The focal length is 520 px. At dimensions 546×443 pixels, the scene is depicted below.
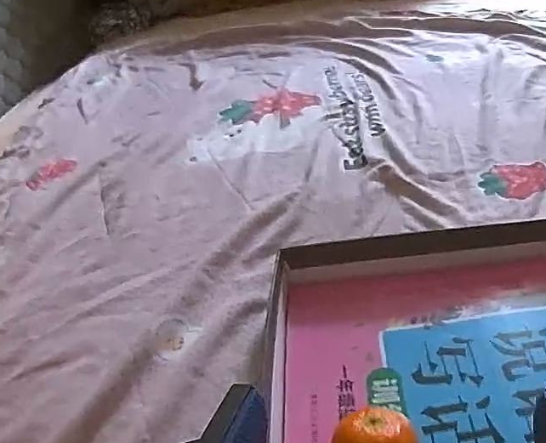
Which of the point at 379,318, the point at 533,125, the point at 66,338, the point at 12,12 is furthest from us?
the point at 12,12

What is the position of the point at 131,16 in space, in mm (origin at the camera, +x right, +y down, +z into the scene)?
(-369, -497, 1198)

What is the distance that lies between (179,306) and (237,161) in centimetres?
19.6

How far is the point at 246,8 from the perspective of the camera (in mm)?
1175

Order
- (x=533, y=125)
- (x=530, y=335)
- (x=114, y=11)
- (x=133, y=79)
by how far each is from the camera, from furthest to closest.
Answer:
1. (x=114, y=11)
2. (x=133, y=79)
3. (x=533, y=125)
4. (x=530, y=335)

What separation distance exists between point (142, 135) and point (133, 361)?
0.343m

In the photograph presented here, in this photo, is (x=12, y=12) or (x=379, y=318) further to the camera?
(x=12, y=12)

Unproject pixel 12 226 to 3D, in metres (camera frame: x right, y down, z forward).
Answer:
(-0.270, 0.001, 0.492)

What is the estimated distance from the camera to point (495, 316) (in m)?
0.299

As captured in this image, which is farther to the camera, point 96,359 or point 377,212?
point 377,212

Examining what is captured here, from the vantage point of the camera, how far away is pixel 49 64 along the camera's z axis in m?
1.053

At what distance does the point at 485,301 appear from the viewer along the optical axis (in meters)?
0.312

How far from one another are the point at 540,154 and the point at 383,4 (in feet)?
2.217

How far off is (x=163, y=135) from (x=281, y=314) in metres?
0.334

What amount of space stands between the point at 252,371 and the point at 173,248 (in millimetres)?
142

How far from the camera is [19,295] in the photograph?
401 mm

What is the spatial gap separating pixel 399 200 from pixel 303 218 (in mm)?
82

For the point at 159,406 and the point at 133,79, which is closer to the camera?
the point at 159,406

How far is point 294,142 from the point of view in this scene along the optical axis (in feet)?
1.729

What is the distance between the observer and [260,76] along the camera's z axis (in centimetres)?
69.5

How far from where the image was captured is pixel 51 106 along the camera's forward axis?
753mm

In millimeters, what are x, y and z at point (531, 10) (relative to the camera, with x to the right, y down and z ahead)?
(488, -435, 895)

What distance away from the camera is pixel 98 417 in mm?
287
